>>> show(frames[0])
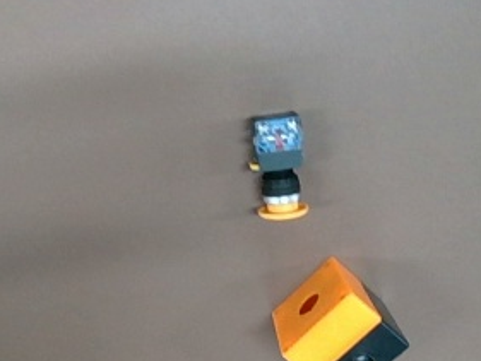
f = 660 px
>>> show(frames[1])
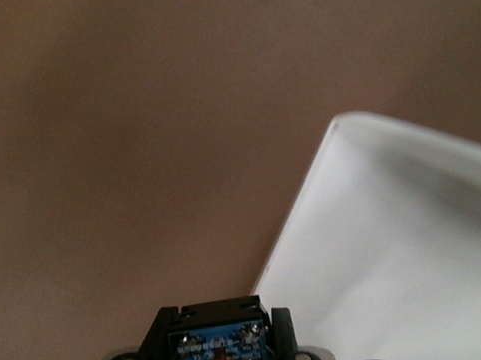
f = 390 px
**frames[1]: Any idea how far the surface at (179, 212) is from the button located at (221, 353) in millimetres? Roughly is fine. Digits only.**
279

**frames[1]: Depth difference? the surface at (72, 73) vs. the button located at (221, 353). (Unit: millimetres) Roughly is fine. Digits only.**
269

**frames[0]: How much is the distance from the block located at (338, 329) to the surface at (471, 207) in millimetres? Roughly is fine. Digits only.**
153

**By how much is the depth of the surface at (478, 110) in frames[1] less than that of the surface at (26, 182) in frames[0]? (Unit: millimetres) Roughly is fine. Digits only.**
128

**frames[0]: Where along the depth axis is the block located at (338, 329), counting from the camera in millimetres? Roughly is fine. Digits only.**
487

